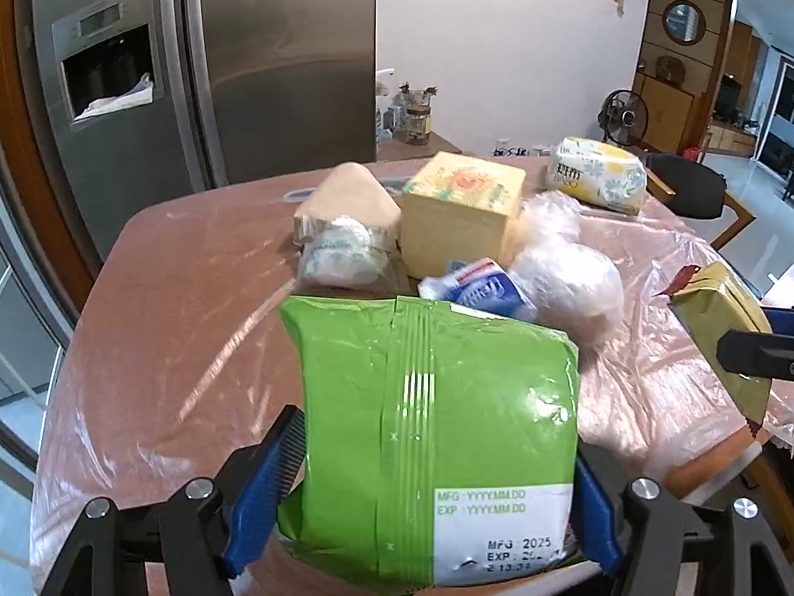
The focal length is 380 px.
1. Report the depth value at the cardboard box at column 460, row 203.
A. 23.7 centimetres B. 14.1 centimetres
A. 23.7 centimetres
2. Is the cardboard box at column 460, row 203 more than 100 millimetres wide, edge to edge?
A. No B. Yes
A. No
